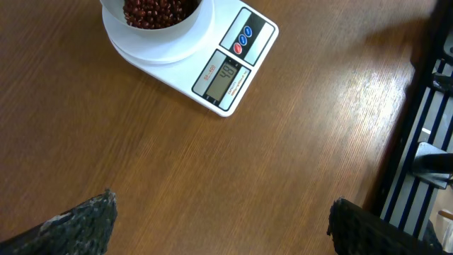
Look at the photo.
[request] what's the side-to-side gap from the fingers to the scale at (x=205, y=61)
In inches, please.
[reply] 1.1in left.
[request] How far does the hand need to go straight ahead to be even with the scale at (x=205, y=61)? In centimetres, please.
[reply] 24.1cm.
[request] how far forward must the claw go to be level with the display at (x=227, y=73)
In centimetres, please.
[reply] 23.8cm.
